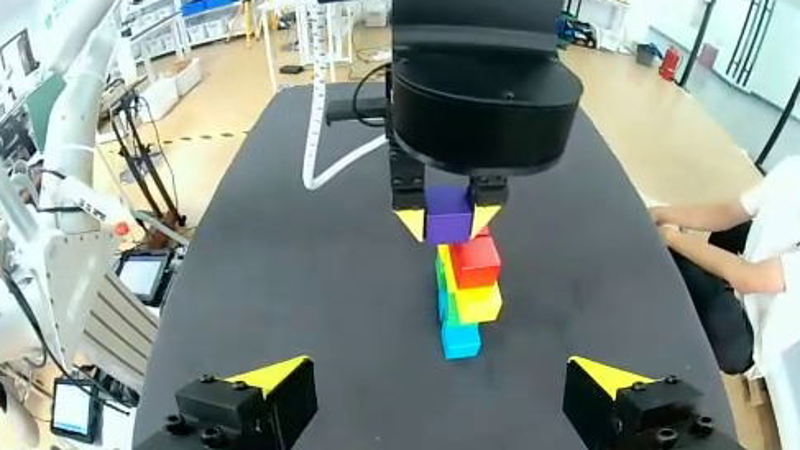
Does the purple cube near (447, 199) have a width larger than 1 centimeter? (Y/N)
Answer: Y
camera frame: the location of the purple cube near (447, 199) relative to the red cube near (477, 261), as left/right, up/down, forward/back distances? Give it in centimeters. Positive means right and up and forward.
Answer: (-2, +4, -1)
